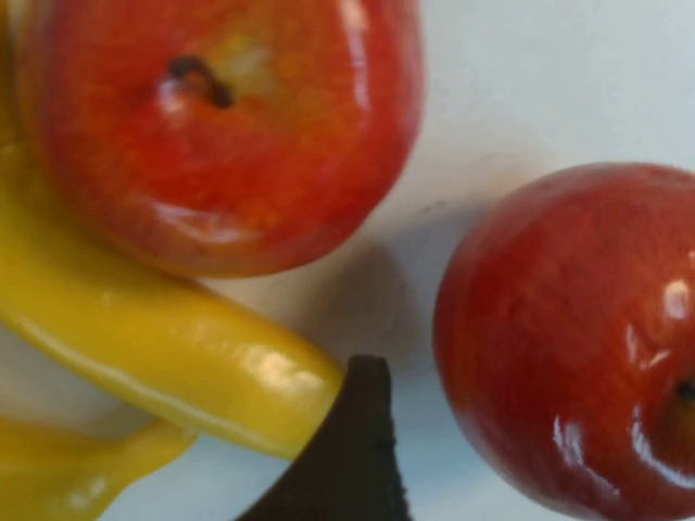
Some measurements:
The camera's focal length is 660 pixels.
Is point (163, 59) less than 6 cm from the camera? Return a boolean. false
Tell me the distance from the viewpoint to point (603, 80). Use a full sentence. Relative to the camera, point (603, 80) sits at a depth of 18.1 cm.
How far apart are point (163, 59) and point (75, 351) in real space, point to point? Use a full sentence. The straight-line distance between point (163, 59) and point (75, 351) is 7.8 cm.
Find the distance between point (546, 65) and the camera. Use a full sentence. In camera coordinates, point (546, 65) has a depth of 18.0 cm.
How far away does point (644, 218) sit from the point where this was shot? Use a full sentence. Point (644, 218) lies at roughly 11.5 cm from the camera.
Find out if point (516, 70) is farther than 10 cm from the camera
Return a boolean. true
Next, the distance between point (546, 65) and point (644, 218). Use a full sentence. Point (546, 65) and point (644, 218) sit about 8.0 cm from each other.
